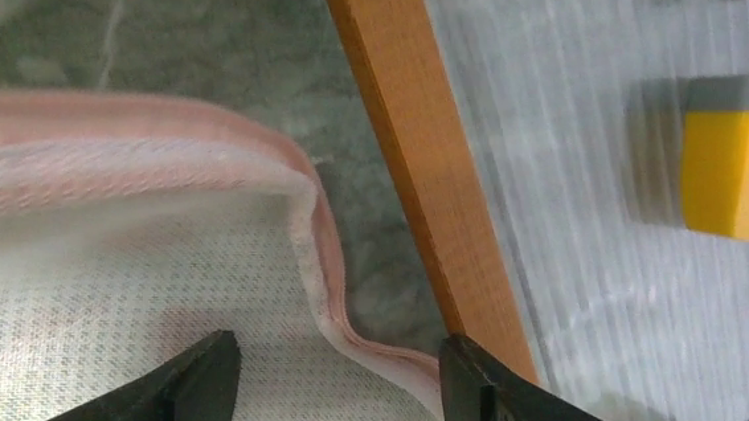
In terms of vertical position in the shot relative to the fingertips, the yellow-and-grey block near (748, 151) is further up.
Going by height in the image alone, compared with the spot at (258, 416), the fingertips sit higher.
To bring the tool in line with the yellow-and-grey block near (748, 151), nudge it right.
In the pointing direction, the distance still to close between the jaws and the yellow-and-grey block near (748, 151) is 5.9 centimetres.
